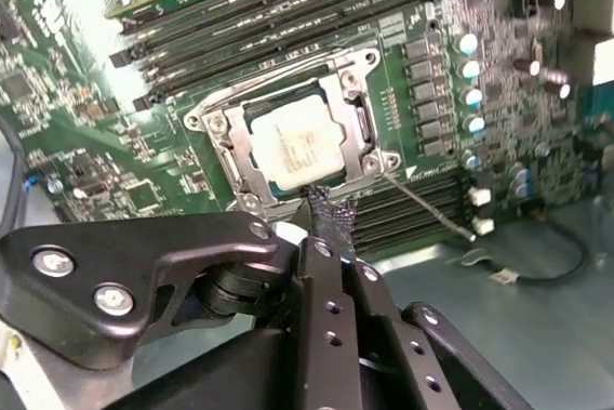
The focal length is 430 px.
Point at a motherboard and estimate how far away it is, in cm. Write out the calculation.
Position in the image: (150, 103)
Endpoints: (12, 124), (596, 124)
Span in pixels = 596 − 12 = 584 px
Physical span ≈ 30.8 cm
Distance = focal length × physical span / span in pixels = 430 × 30.8 / 584 = 22.7 cm
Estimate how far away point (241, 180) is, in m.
0.234
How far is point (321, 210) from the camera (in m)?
0.152
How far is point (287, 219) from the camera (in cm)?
25.4
